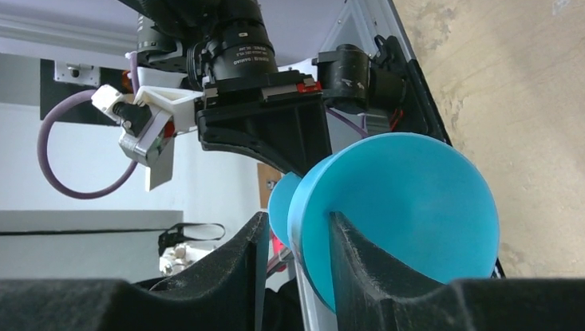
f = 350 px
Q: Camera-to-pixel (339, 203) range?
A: About 145 mm
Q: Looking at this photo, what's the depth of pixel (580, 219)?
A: About 311 mm
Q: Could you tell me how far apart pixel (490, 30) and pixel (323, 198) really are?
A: About 397 mm
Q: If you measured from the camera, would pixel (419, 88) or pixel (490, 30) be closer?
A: Pixel (490, 30)
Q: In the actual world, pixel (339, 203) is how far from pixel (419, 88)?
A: About 433 mm
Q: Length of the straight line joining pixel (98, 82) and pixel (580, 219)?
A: About 1233 mm
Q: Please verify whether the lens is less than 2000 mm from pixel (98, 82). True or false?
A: True
